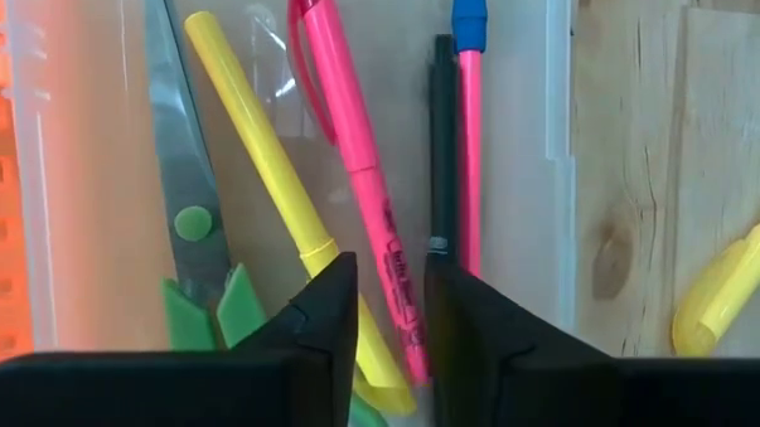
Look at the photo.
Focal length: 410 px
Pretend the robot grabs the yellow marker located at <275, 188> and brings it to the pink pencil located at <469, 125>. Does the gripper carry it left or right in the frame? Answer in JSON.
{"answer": "right"}
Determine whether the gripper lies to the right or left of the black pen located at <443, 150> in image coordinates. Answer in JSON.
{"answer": "left"}
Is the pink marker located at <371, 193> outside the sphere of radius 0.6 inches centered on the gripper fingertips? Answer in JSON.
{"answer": true}
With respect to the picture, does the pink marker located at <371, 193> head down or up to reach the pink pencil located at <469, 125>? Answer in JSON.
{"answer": "up"}
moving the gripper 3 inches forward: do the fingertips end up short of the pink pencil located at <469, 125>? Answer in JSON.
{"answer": false}
